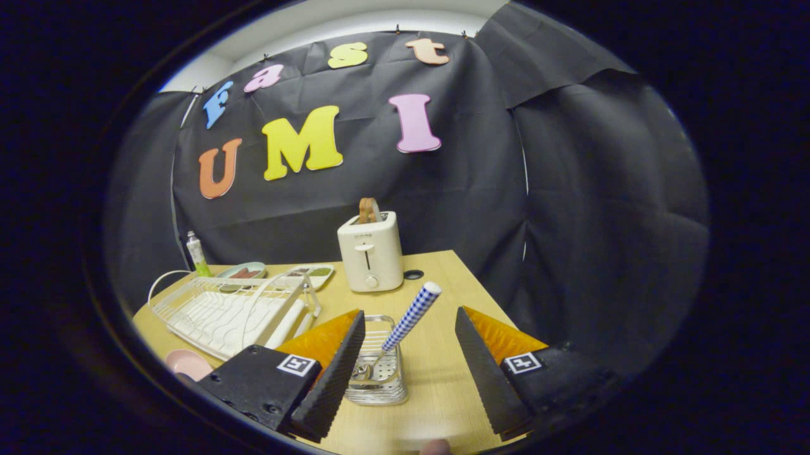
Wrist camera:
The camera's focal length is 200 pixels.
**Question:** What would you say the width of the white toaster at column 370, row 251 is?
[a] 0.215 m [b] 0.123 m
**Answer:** b

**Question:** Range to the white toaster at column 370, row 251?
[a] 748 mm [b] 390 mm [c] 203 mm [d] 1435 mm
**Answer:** b

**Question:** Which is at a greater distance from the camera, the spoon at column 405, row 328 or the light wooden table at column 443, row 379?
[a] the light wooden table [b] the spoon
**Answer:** a

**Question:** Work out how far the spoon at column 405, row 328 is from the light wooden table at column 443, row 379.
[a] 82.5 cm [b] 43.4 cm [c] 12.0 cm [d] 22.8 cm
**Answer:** c

